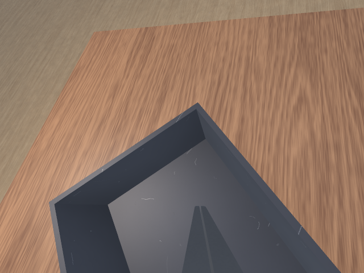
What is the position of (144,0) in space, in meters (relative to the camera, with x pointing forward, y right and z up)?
(1.590, -0.354, 1.291)

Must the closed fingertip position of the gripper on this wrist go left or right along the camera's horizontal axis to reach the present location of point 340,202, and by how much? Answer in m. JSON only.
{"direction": "right", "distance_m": 0.087}

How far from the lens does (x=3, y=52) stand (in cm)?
190.1

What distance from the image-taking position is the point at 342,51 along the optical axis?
0.139m

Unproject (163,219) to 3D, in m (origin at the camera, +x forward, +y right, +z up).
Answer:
(0.120, -0.013, -0.059)

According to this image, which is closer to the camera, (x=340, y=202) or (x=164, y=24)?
(x=340, y=202)

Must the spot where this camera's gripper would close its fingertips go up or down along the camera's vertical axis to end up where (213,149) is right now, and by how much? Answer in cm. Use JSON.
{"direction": "up", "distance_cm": 2.9}

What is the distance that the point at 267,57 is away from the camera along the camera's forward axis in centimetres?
15.4

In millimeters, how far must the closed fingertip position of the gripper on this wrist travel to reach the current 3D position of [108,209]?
81

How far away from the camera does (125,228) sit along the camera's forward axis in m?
0.124

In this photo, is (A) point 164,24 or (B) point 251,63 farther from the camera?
(A) point 164,24

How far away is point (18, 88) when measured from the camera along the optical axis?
1.542 meters

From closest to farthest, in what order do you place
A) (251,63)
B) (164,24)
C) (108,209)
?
(108,209)
(251,63)
(164,24)

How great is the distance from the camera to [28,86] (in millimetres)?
1519

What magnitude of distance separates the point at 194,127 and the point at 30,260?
170 mm

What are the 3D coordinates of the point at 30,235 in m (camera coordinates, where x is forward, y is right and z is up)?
(0.144, -0.130, -0.085)

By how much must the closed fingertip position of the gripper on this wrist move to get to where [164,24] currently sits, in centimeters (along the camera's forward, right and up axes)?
(128.9, -15.3, 96.2)

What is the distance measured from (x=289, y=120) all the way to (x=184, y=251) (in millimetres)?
120

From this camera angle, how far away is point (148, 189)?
0.429 ft

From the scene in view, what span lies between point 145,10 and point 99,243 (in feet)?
6.201

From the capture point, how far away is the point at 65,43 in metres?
1.651

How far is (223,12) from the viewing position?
1.266 m

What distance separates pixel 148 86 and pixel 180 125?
0.097 meters

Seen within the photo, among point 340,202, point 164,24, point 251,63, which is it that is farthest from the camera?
point 164,24

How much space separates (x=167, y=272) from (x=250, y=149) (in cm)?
10.1

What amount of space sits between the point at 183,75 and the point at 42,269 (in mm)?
203

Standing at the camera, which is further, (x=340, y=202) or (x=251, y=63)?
(x=251, y=63)
